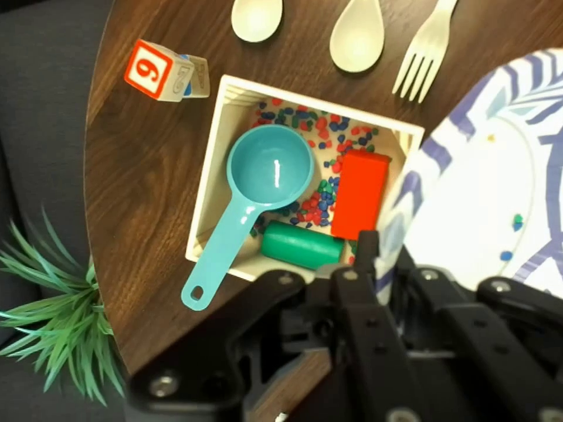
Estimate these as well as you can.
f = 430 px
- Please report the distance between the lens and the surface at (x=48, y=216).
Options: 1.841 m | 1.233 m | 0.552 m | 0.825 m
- 1.233 m
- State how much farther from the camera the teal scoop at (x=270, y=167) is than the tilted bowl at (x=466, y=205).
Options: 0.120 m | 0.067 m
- 0.120 m
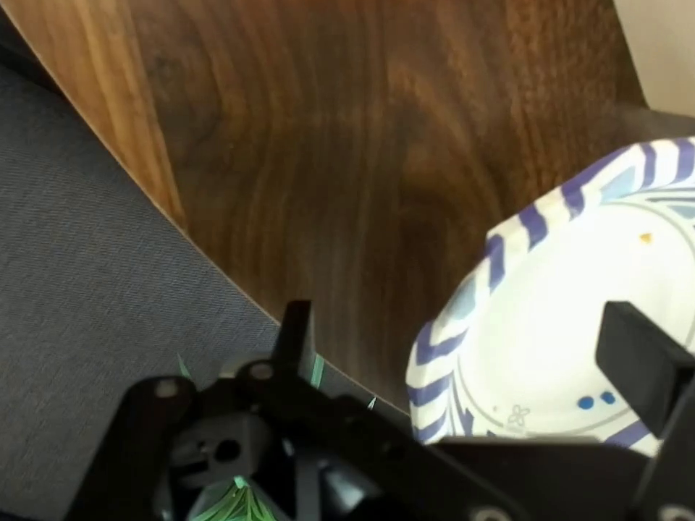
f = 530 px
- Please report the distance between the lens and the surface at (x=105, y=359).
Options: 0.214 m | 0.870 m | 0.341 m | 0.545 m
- 0.870 m
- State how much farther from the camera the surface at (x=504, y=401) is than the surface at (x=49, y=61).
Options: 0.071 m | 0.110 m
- 0.071 m
